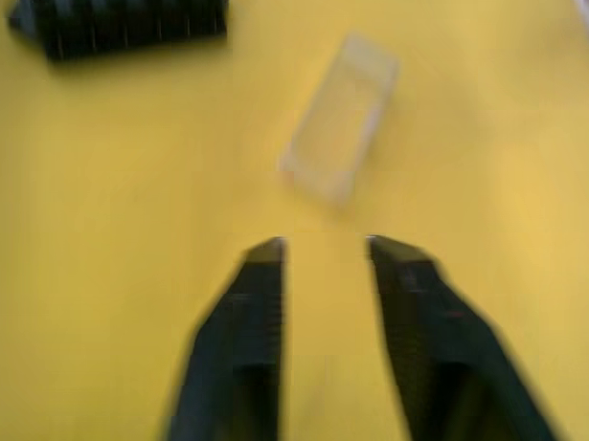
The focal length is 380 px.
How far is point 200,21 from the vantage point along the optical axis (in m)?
0.187

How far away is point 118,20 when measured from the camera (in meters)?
0.173

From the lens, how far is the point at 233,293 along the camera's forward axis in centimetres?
7.1

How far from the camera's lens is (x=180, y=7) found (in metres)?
0.180

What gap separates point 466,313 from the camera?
66 mm

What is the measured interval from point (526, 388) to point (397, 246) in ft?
0.127

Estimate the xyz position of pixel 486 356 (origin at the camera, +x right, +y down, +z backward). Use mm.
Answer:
(32, 23, -61)

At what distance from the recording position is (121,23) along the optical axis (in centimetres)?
17.4

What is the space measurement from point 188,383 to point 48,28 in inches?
7.23

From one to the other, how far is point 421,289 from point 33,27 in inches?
7.90

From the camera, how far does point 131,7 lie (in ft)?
0.569

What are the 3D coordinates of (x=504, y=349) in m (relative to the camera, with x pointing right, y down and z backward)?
(0.035, 0.022, -0.062)

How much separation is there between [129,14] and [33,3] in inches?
1.62

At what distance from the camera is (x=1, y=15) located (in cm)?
18.4

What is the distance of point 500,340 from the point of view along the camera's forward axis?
6.3cm

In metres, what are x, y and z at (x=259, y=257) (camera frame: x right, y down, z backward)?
(-0.008, 0.008, -0.083)
